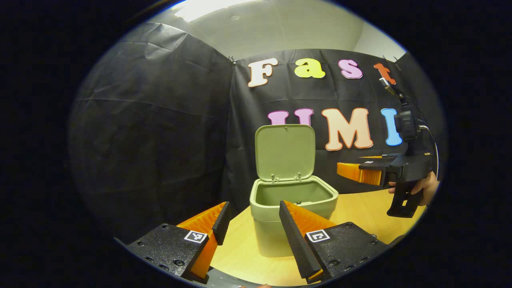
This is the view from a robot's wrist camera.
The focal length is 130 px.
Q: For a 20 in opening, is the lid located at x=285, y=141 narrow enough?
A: Yes
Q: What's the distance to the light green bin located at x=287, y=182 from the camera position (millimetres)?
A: Approximately 388 mm.
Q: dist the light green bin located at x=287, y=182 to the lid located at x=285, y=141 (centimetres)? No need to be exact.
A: About 15 cm apart.
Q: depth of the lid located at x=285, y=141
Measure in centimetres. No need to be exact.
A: 37 cm, roughly.
